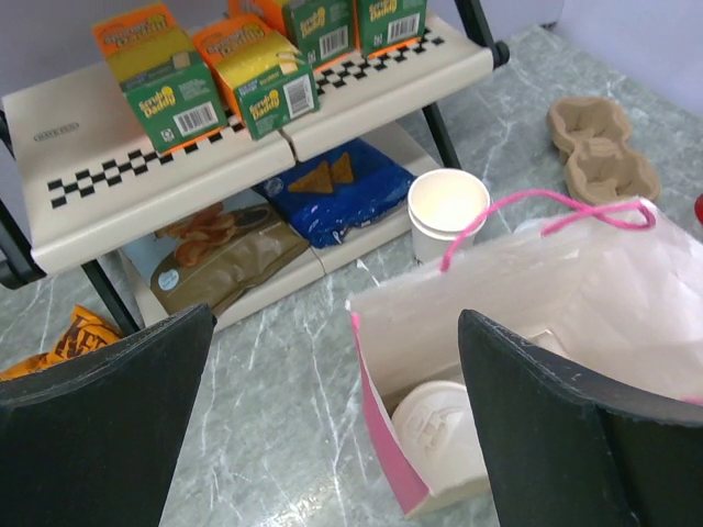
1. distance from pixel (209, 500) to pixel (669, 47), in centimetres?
roughly 95.5 centimetres
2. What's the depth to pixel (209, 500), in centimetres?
I'd estimate 44.4 centimetres.
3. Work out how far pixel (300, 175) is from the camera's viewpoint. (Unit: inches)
Around 23.8 inches.
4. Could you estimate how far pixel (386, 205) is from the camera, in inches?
Roughly 21.8 inches.
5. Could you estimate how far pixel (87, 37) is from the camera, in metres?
The camera is 0.492 metres from pixel (87, 37).
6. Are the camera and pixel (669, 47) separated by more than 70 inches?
No.
